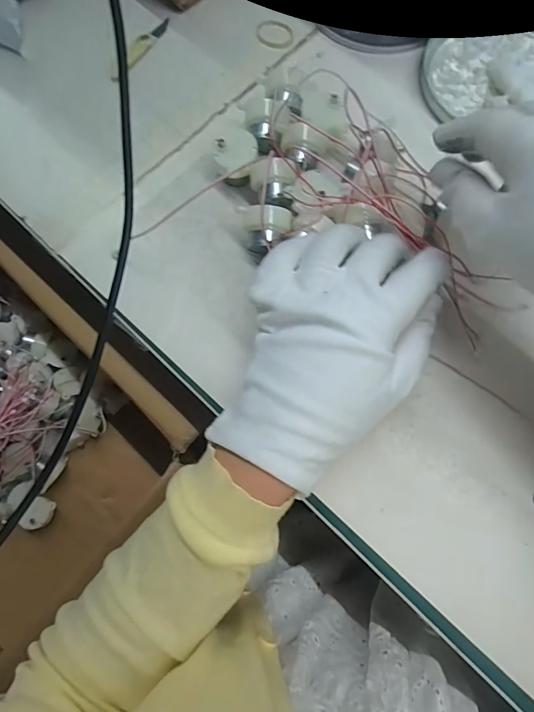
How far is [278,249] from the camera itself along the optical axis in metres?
0.243

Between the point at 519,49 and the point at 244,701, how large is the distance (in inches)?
19.17

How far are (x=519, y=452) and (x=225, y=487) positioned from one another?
183mm

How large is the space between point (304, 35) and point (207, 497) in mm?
366

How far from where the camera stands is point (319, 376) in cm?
21.0

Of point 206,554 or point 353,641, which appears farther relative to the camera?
point 353,641

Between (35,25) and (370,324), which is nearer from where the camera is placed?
(370,324)

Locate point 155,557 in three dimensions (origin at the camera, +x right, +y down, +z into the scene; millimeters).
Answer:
(-60, 108, 225)

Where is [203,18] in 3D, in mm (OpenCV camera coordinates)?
(-53, -285, 354)

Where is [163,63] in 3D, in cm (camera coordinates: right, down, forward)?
(-8.4, -23.7, 34.0)

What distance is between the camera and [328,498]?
9.86 inches

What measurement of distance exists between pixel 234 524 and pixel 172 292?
15.8 cm

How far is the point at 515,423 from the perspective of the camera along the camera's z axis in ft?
0.861

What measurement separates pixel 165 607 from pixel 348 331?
0.176 m

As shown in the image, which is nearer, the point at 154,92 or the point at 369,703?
the point at 369,703

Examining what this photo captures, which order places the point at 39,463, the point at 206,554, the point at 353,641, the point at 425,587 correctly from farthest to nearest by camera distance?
the point at 39,463
the point at 353,641
the point at 425,587
the point at 206,554

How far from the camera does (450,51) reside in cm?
33.7

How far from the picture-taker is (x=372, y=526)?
0.249 metres

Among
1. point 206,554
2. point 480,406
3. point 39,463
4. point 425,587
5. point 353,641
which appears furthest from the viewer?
point 39,463

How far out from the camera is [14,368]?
450mm

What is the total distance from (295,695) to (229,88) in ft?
1.359

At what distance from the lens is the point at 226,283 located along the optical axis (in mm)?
296

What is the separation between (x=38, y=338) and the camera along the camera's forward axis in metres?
0.469
